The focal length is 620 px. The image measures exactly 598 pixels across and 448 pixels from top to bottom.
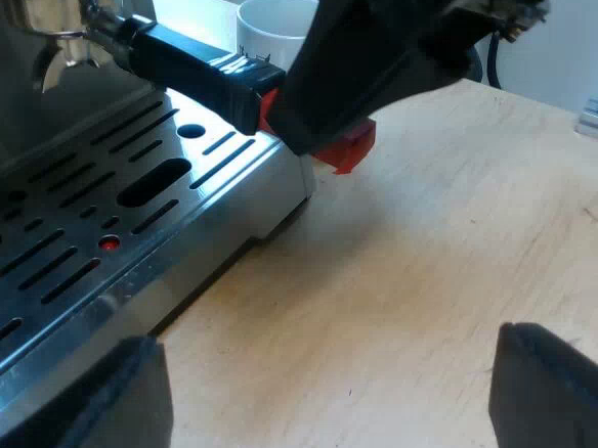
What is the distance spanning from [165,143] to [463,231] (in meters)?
0.216

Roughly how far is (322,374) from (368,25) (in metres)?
0.203

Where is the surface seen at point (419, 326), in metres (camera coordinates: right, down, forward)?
(0.073, 0.062, 0.374)

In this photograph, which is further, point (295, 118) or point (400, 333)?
point (400, 333)

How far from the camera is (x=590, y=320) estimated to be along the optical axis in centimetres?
38.7

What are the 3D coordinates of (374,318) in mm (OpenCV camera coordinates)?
(46, 58, 377)

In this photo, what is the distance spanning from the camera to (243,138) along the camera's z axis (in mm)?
414

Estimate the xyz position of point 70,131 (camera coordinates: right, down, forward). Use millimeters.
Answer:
(-145, -59, 402)

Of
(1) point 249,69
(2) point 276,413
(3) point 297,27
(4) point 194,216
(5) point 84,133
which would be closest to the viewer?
(1) point 249,69

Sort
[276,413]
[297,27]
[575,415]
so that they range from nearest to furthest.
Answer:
[575,415], [276,413], [297,27]

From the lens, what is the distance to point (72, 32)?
0.296m

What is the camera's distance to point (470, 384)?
13.54 inches

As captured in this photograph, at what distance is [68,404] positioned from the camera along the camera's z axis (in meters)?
0.090

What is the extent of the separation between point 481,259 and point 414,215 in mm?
60

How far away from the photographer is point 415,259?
1.378 feet

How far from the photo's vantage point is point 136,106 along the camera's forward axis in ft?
1.424

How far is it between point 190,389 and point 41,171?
158mm

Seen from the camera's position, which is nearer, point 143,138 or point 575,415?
point 575,415

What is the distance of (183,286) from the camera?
34.2cm

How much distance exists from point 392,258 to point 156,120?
18.5cm

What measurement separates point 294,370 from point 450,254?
0.148 metres

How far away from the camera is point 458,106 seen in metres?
0.584

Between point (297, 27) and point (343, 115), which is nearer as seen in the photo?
point (343, 115)
